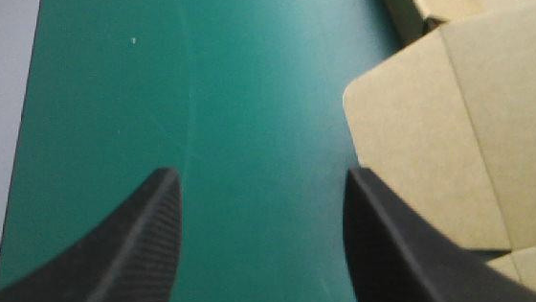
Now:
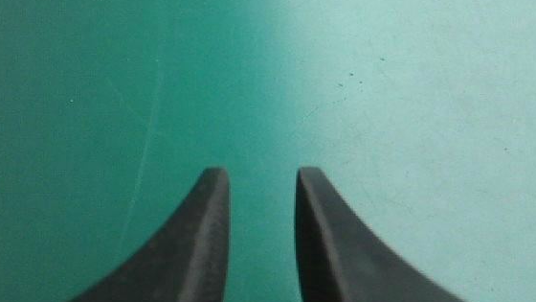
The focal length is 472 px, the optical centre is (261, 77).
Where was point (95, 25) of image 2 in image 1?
[133, 66]
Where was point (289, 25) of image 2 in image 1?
[297, 62]
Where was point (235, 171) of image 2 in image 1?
[257, 185]
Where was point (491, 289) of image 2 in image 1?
hidden
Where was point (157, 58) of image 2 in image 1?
[187, 93]
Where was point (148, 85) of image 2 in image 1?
[181, 116]
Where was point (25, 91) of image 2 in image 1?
[77, 124]
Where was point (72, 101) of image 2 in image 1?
[117, 131]
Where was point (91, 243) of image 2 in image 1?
hidden
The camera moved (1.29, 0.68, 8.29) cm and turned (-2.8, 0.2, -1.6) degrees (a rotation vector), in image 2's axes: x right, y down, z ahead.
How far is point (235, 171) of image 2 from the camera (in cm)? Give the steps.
In image 1: (257, 185)
Lens distortion: small
Without the rotation = (257, 185) rotated by (2.8, -0.2, 1.6) degrees = (253, 161)
Disparity in x = 253 - 235 = 18 px
Pixels from centre = 253 - 261 = -8 px
Depth = (focal length × move right - pixels from centre × move ahead) / disparity = (472 × 1.29 - (-8) × 8.29) / 18 = (608.88 - (-66.32)) / 18 = 675.2 / 18 = 37.5 cm
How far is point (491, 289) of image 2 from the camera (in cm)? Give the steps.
In image 1: hidden, so can't triangulate
Depth by eye ≈ 31.6 cm
